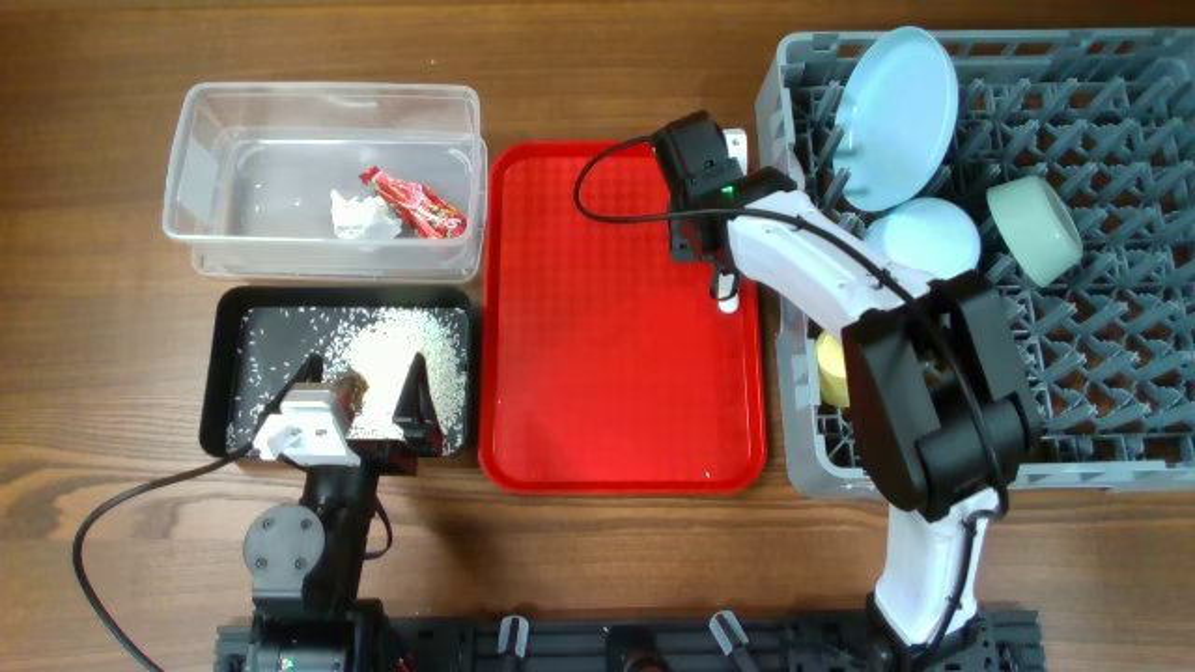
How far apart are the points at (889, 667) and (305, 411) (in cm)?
54.4
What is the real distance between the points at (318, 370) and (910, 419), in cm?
50.9
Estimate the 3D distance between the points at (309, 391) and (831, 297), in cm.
46.4
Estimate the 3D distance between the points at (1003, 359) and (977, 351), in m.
0.02
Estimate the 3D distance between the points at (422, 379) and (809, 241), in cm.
35.0
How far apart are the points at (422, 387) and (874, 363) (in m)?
0.40
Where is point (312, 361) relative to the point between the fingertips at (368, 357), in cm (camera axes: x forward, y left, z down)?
-0.1, 4.9, 0.3
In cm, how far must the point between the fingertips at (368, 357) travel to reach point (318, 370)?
5.0
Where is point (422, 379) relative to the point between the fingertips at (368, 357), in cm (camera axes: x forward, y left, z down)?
-1.3, -5.1, 1.9
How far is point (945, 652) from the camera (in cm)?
68.7
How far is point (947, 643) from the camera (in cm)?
67.5
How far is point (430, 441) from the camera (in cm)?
70.9
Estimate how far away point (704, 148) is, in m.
0.73
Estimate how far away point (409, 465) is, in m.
0.72
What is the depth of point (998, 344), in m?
0.50
